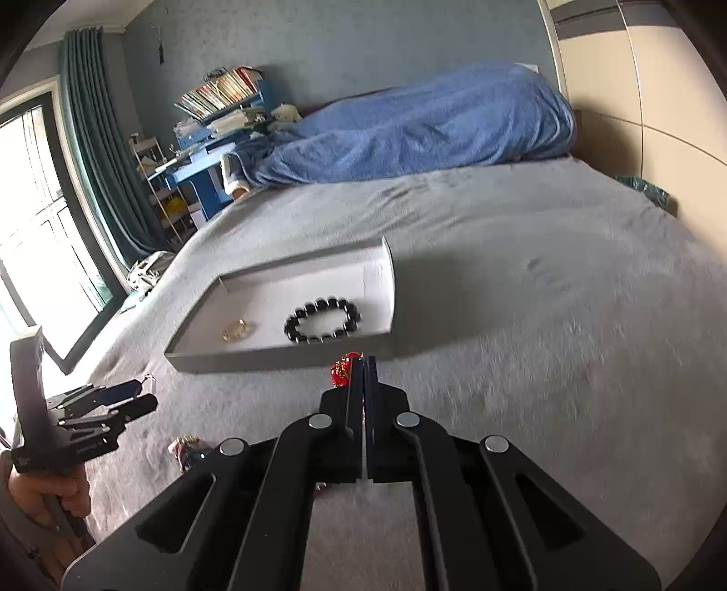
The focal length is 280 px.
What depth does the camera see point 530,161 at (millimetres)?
The camera is 722 millimetres from point 530,161.

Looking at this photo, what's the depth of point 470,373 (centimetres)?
The depth is 22.2 centimetres.

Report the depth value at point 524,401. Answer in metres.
Looks like 0.185 metres.

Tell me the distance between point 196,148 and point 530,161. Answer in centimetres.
I get 166.9 centimetres.

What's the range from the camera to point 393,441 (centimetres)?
Depth: 7.5 centimetres.

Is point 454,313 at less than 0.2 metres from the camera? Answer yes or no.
No.

